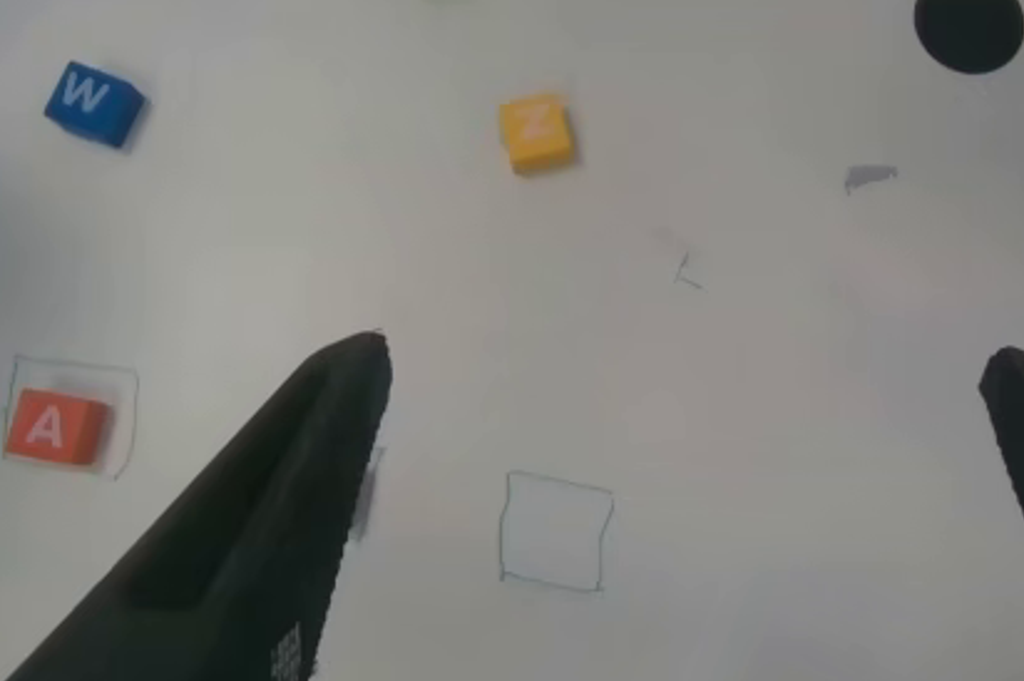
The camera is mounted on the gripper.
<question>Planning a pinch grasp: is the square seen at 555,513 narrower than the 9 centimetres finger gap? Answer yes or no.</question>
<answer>Yes</answer>
